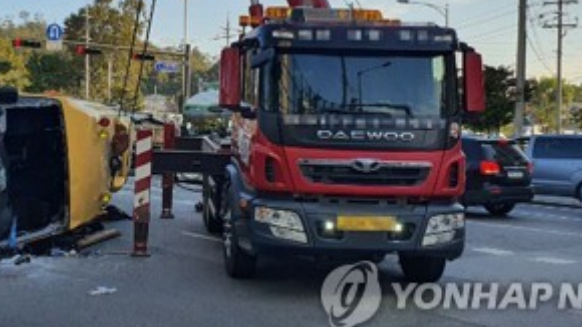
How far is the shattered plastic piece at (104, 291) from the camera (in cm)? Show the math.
Opposite edges: (88, 292), (117, 289)
Real size ≈ 28.4 cm
Apparent size = √((117 - 88)² + (292 - 289)²) = 29 px
Focal length ≈ 860 px
Depth = focal length × real size / apparent size = 860 × 28.4 / 29 = 842.2 cm
